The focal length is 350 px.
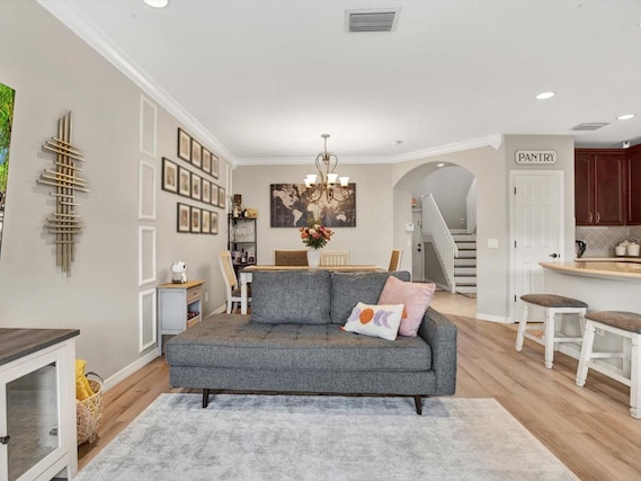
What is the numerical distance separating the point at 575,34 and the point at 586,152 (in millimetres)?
3660

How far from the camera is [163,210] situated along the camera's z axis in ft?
11.8

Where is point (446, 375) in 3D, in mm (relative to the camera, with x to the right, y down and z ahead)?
(826, 888, 2322)

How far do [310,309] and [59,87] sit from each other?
7.68 feet

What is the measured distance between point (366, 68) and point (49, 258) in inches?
109

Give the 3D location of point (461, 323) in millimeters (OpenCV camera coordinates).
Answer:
(1990, 1182, 5016)

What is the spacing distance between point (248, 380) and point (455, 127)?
13.5 feet

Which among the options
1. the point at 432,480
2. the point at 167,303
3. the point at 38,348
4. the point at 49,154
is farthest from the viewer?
the point at 167,303

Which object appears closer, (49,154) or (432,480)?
(432,480)

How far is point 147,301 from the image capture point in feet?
10.6

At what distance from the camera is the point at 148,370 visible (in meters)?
3.12

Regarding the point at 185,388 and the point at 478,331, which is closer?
the point at 185,388

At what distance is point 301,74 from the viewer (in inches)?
124

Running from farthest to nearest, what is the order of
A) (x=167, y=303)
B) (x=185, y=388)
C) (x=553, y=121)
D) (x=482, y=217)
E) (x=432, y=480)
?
(x=482, y=217), (x=553, y=121), (x=167, y=303), (x=185, y=388), (x=432, y=480)

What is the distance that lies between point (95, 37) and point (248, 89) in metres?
1.33

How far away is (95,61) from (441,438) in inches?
135

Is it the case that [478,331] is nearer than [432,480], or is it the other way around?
[432,480]

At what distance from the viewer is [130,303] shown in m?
2.95

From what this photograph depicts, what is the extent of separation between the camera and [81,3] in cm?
216

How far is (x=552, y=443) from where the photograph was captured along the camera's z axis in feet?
6.80

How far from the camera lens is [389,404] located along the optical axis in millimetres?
2481

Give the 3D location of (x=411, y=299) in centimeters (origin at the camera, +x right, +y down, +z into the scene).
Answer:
(69, 44, 267)

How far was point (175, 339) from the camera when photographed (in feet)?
7.83
